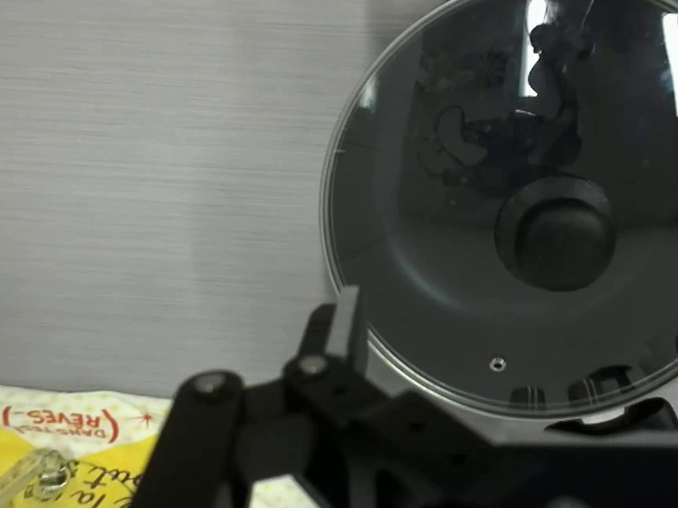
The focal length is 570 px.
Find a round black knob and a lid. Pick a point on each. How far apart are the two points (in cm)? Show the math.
Round black knob: at (554, 221), depth ≈ 26.9 cm
Lid: at (557, 188), depth ≈ 27.9 cm
Offset across the image ≈ 1.7 cm
Depth offset = 27.9 - 26.9 = 1.0 cm
Distance = √(offset across the image² + depth offset²) = √(1.7² + 1.0²) = 2.0 cm
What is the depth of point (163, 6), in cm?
39.8
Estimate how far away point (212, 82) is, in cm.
41.3
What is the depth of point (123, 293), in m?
0.471
